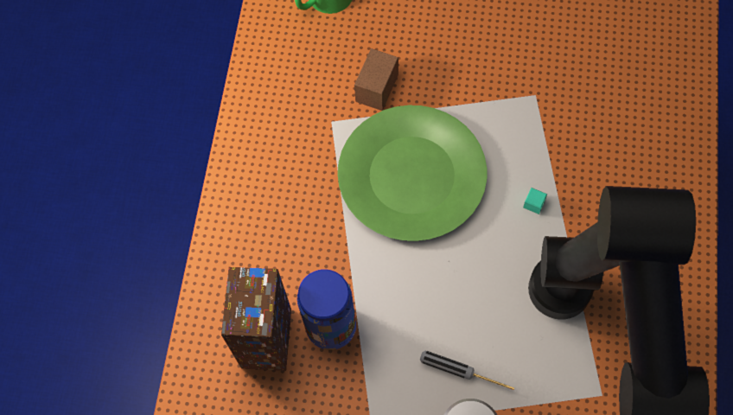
Between the point at (92,235) and the plate at (411,173), the nearer to the camera turns out to be the plate at (411,173).
The block at (535,201) and the point at (279,87) sit about 0.4m from each other.
Measured in 3D, the distance from the box at (376,79) to the point at (40,220) is 1.2m.
